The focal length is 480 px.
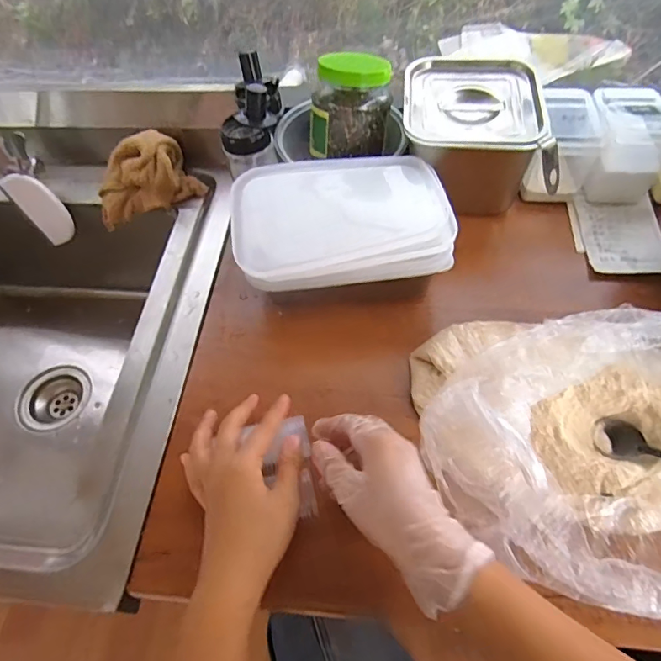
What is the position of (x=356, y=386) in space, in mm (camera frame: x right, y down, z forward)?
(27, 58, 490)

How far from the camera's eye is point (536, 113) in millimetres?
553

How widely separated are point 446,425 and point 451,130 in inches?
14.36

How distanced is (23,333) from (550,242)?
91.7 cm

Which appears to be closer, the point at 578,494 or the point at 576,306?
the point at 578,494

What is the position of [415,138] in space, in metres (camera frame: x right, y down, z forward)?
(0.097, -0.218, 0.538)

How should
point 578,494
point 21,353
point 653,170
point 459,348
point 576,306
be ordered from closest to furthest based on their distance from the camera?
point 578,494 → point 459,348 → point 576,306 → point 653,170 → point 21,353

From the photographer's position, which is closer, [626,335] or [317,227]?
[626,335]

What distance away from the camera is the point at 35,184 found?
2.151 feet

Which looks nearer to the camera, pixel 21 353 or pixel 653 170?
pixel 653 170

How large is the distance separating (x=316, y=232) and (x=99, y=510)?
0.338 meters

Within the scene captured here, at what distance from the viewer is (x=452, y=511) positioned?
1.204 ft

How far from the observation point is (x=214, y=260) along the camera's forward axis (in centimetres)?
58.9

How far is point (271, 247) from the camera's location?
0.489 metres

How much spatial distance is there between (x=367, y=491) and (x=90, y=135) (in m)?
0.699

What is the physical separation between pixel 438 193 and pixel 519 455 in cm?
29.2

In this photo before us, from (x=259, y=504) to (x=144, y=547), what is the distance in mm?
131

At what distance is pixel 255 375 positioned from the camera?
0.506 m

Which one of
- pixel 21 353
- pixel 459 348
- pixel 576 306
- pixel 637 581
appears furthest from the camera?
pixel 21 353

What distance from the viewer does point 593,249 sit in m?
0.576

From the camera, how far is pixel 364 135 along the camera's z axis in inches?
22.69

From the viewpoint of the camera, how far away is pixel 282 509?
36.4 cm

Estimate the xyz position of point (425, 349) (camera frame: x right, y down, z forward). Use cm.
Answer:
(9.6, 1.9, 48.3)
